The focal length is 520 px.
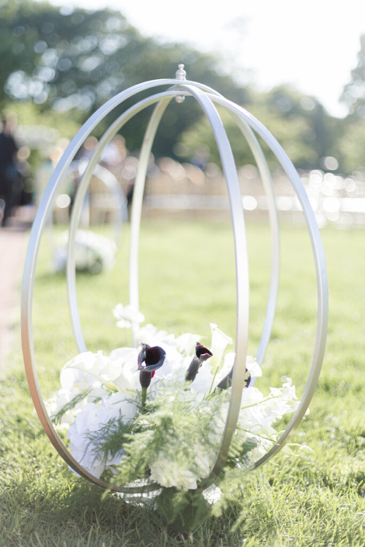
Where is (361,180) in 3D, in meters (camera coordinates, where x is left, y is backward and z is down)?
(-5.92, -17.28, -3.07)

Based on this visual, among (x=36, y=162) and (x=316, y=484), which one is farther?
(x=36, y=162)

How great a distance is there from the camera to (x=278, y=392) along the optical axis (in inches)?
68.1

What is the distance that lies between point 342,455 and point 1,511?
135cm

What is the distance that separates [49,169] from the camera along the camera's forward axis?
8438 mm

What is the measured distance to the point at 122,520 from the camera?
1.70 metres

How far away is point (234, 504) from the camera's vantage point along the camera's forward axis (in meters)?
1.74

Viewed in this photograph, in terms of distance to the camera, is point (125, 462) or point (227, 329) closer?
point (125, 462)

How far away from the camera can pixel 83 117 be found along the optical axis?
3450cm

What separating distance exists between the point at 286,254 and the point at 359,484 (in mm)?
6546

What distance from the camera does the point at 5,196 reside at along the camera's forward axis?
1020 cm

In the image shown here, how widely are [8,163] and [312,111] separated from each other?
148ft

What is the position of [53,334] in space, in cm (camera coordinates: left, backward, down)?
(94, -383, 45)

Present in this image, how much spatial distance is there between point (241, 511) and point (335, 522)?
34cm

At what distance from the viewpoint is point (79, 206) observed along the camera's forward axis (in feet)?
6.92

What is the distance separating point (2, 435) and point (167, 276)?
12.8ft

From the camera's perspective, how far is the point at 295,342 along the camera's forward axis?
3834 millimetres

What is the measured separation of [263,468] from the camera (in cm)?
198

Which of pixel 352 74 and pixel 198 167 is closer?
pixel 198 167

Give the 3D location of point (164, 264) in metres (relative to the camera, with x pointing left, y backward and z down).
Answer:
(0.23, -6.93, -0.12)

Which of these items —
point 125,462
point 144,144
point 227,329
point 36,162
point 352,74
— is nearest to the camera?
point 125,462

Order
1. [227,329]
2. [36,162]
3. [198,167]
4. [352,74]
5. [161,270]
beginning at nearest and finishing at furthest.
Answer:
[227,329] → [161,270] → [36,162] → [198,167] → [352,74]

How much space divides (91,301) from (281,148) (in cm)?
346
